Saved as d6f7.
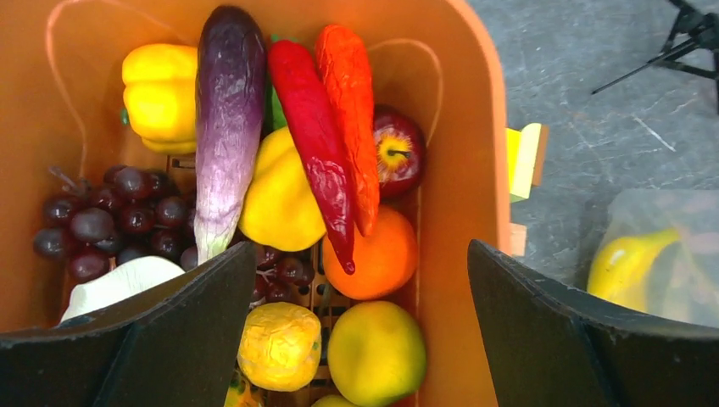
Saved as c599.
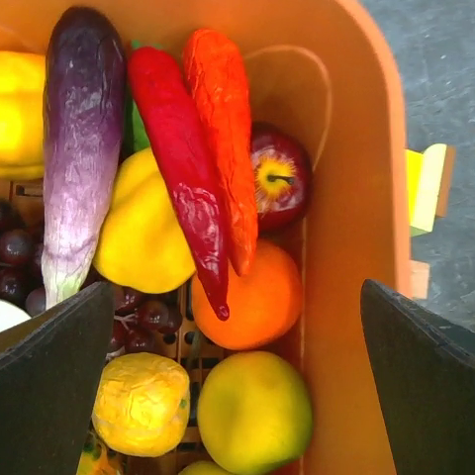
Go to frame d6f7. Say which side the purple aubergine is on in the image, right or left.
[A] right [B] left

[B] left

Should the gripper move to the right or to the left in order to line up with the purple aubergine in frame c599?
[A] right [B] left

[B] left

